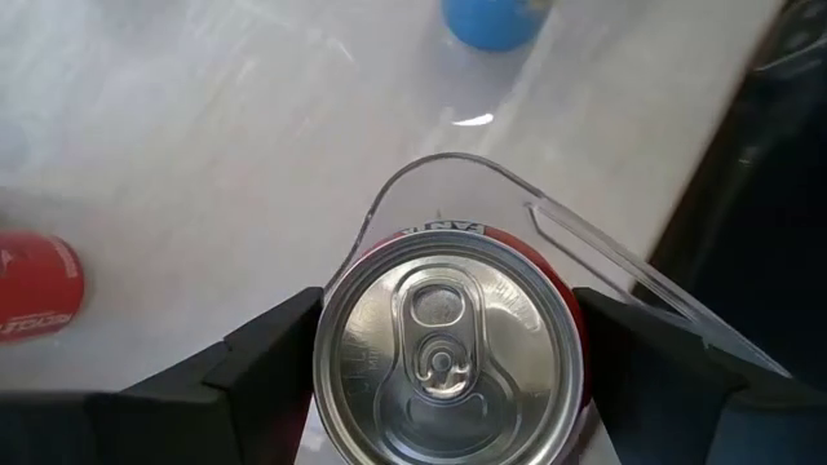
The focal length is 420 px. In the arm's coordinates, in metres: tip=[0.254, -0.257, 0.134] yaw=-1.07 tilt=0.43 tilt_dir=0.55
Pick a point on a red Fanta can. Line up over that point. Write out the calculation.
Red Fanta can: pixel (446, 349)
Where the gripper would land: (455, 309)
Error right in the picture ≈ -0.003 m
Error up in the picture ≈ -0.006 m
Picture right, in the arm's axes = (cos(yaw), sin(yaw)) = (cos(-1.07), sin(-1.07)) = (0.480, -0.877)
Picture up, in the arm's axes = (-sin(yaw), cos(yaw)) = (0.877, 0.480)
Move = error right × picture right + error up × picture up = -0.003 × (0.480, -0.877) + (-0.006) × (0.877, 0.480) = (-0.007, 0.000) m
New position = tip + move = (0.254, -0.257) + (-0.007, 0.000) = (0.247, -0.257) m
Length of the move = √((-0.007)² + 0.000²) = 0.007 m
Lined up before moving (within 0.02 m)? 0.007 < 0.02, so yes
